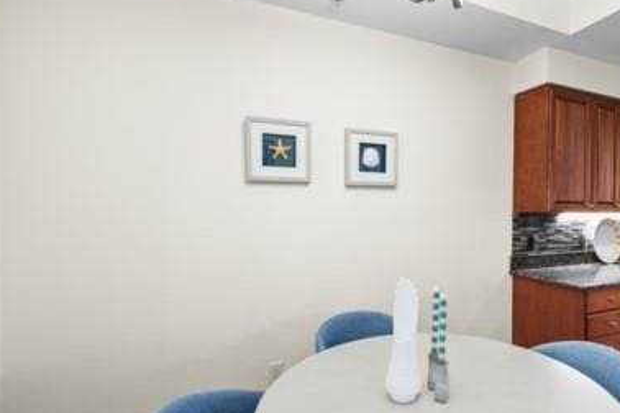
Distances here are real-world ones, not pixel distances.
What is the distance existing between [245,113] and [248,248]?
749mm

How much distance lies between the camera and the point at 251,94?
2.35m

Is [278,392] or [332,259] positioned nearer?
[278,392]

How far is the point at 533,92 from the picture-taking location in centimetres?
269

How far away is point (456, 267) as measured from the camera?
270 cm

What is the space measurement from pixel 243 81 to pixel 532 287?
242 cm

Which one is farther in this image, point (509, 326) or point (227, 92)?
point (509, 326)

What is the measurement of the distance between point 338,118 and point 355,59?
0.40 m

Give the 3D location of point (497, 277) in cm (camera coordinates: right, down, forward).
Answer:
(147, 56, 280)

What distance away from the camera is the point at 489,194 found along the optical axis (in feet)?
9.22

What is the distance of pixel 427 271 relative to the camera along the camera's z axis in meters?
2.63

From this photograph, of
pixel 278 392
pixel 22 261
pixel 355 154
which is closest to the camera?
pixel 278 392

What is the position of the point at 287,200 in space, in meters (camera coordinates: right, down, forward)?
(-0.09, -0.03, 2.39)

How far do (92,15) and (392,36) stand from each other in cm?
163

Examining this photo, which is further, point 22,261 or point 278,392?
point 22,261

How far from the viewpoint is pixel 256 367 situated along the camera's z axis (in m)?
2.32

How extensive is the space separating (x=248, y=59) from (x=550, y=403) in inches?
86.0

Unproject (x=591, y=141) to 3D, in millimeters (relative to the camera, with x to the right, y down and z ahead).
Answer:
(2166, -506, 2641)

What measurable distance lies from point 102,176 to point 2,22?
74 centimetres

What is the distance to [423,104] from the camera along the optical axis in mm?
2664

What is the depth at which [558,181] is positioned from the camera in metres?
2.56

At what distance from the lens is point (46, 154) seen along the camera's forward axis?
212cm

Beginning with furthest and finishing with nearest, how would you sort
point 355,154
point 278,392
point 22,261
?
point 355,154
point 22,261
point 278,392
